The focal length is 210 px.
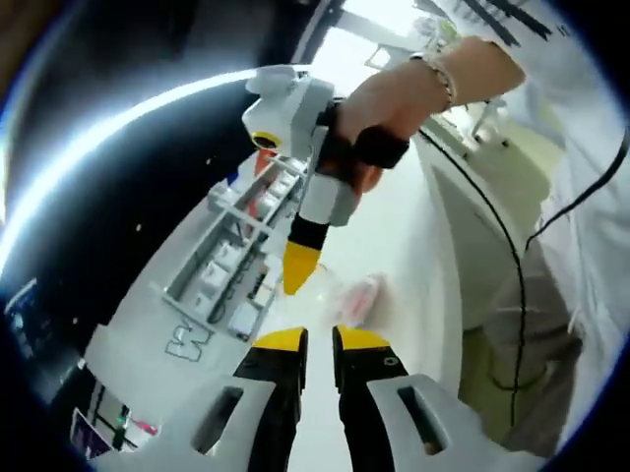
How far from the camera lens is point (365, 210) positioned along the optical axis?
0.400 meters

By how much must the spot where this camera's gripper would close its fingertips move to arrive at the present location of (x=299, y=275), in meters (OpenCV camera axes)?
(-0.011, -0.022, 0.022)

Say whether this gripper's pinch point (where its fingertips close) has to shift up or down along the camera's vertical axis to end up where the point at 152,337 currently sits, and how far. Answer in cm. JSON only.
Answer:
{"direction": "down", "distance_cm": 127.7}

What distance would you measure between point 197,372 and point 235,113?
409.7cm

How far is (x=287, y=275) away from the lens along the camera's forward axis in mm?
145

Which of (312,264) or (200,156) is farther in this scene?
(200,156)

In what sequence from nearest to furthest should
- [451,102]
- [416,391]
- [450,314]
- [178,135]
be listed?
[416,391] < [450,314] < [451,102] < [178,135]

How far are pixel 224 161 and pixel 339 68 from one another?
2800 mm

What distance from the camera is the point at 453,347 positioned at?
8.8 centimetres

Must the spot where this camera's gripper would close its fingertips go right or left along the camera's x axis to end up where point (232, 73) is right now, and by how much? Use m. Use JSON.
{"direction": "left", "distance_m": 0.968}

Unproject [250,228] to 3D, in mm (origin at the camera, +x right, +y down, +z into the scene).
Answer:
(-1128, -122, 3345)

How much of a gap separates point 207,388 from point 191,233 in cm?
353.0

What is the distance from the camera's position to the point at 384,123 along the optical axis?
0.141 m

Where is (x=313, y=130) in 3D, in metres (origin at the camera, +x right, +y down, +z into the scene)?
(-0.003, -0.072, 0.130)

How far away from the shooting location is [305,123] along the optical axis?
0.415 ft

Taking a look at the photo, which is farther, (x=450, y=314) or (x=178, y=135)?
(x=178, y=135)

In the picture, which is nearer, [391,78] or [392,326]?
[391,78]

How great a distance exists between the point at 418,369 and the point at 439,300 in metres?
0.047

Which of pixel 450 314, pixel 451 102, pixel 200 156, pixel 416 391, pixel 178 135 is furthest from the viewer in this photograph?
pixel 200 156

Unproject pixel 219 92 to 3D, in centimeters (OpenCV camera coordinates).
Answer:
(-152.4, -219.3, 237.8)

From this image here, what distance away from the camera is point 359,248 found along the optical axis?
1.074 ft

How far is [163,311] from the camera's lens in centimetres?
212.5

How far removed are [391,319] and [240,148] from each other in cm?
444.5

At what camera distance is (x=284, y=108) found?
0.123 metres

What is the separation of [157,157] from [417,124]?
291.3 cm

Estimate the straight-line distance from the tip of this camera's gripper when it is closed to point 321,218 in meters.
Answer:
0.063

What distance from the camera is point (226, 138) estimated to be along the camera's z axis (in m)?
3.232
